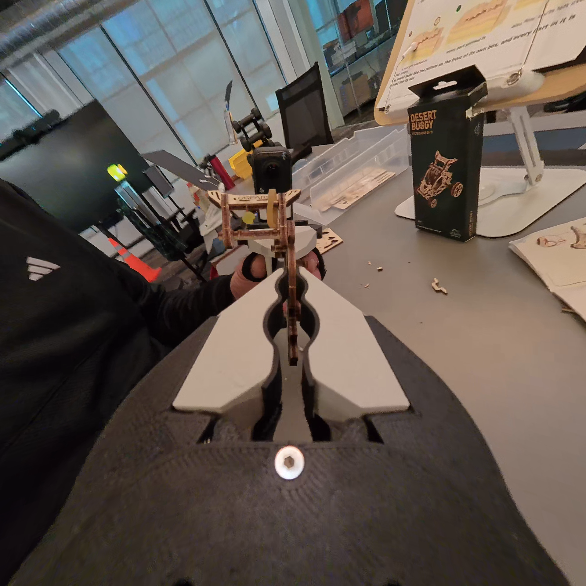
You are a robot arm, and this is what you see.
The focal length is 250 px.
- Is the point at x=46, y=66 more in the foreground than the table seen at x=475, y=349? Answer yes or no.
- No
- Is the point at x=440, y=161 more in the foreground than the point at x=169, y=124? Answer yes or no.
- Yes
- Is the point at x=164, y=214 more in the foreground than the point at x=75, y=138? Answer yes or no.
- No
